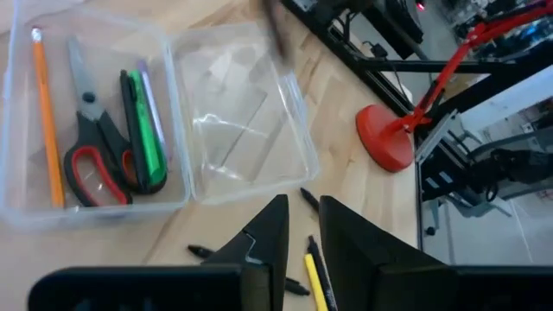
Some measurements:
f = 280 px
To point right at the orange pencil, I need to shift 20.5 centimeters to the left and 0.5 centimeters up.
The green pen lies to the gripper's left.
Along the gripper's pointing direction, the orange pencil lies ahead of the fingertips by 13.2 centimeters.
